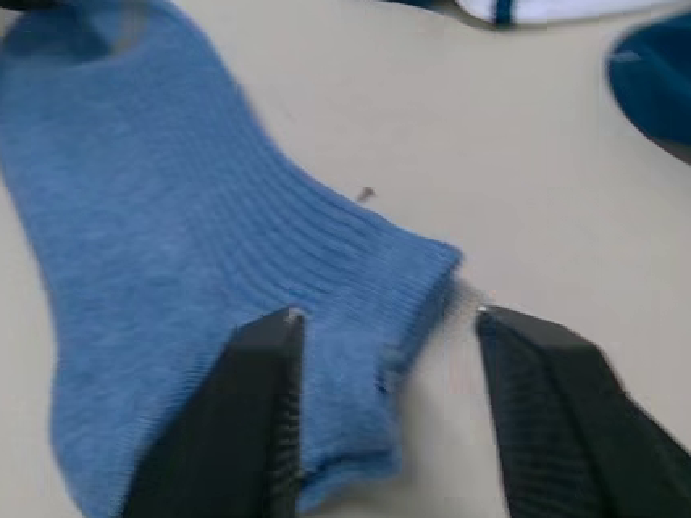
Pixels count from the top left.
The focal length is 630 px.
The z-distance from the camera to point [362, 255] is 17.0cm.
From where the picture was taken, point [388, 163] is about 19.8cm away.
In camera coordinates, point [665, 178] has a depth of 18.1cm.
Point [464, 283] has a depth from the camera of 16.6cm.
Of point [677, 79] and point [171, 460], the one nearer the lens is point [171, 460].
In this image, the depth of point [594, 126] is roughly 19.8cm.
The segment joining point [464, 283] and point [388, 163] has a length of 5.1cm.
